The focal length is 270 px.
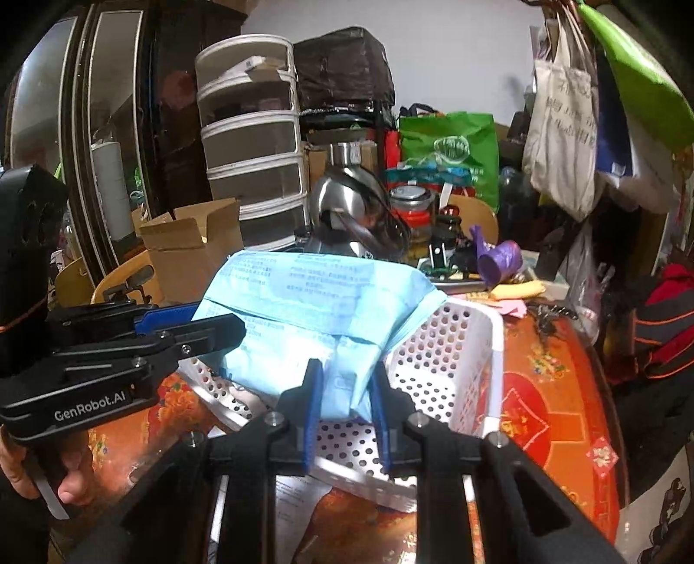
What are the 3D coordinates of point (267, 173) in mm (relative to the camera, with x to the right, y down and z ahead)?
(-157, -258, 493)

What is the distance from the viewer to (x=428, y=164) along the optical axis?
807mm

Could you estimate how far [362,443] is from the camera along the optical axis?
0.829 feet

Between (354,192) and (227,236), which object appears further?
(227,236)

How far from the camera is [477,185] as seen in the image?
78.1 centimetres

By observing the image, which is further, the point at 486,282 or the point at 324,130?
the point at 324,130

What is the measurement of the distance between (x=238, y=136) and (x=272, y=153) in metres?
0.083

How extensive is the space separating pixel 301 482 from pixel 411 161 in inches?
37.89

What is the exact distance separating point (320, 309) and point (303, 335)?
1.4 cm

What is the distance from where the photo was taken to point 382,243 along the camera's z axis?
1.064 ft

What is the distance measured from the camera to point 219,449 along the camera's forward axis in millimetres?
61

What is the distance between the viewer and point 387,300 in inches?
4.39

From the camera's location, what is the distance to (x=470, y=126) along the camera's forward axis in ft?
2.255

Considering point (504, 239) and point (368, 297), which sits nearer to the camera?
point (368, 297)

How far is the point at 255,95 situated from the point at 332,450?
2.132ft

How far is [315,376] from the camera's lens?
9.5 centimetres

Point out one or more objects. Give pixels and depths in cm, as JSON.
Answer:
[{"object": "soft light-blue printed pack", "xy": [304, 313], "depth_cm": 12.3}, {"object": "white perforated basket", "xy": [460, 347], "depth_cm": 28.5}]

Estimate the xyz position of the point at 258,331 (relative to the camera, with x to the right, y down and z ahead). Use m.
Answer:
(-0.043, 0.017, 0.128)
